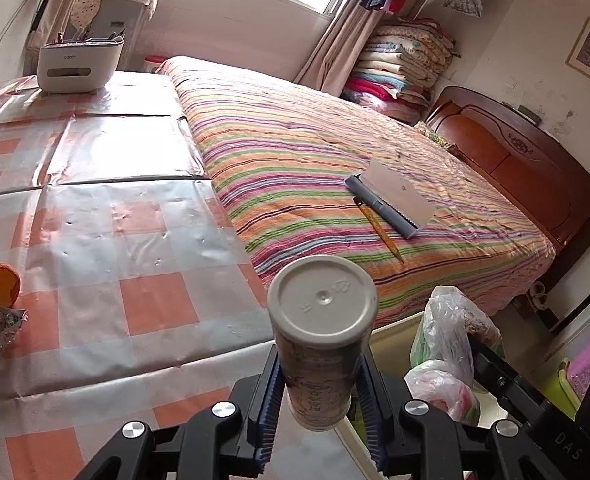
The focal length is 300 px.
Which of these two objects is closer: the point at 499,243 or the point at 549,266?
the point at 499,243

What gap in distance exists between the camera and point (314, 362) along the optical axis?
0.242ft

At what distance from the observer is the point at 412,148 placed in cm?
128.3

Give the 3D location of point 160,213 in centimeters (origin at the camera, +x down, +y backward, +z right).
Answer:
(-3.2, -30.2, -14.5)

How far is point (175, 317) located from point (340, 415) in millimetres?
152

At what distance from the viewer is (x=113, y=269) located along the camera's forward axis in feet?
0.736

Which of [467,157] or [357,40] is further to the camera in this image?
[357,40]

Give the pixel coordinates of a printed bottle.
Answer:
(320,335)

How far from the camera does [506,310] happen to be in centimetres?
148.9

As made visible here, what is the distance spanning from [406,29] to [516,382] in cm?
293.9

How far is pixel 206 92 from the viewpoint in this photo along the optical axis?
758mm

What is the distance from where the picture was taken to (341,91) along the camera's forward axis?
254.4cm

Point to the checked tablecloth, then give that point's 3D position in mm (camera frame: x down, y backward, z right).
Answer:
(89, 236), at (-9, -239, -195)

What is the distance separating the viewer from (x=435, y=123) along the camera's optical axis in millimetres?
2194

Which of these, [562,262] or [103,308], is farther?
[562,262]

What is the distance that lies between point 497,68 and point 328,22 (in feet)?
5.118

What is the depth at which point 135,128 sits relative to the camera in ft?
1.432

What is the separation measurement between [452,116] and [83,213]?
2582 mm

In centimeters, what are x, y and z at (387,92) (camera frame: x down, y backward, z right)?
(-125.9, -224.4, 74.0)
